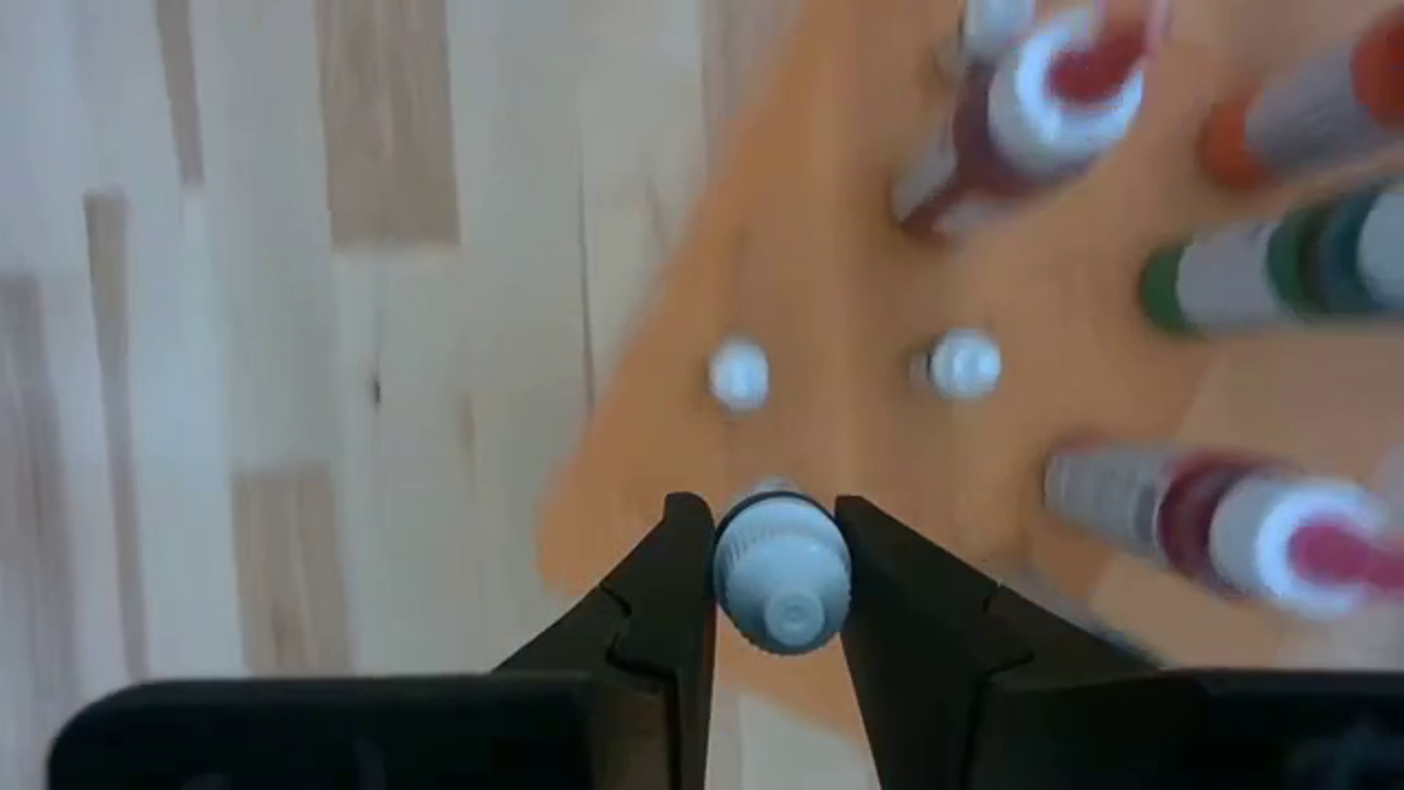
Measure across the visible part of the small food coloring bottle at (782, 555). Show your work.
Physical size: about 2.1 cm
Edge pixels: (782, 492), (782, 655)
Size in the image = 655 - 492 = 163 px
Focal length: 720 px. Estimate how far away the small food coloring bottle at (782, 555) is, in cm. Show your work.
Distance = focal length * physical size / size in the image = 720 * 2.1 / 163 = 9.3 cm
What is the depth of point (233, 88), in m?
0.251
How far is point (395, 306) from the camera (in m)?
0.252
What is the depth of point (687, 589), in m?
0.075
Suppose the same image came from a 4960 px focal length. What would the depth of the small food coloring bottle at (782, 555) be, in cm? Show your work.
Distance = focal length * physical size / size in the image = 4960 * 2.1 / 163 = 63.9 cm
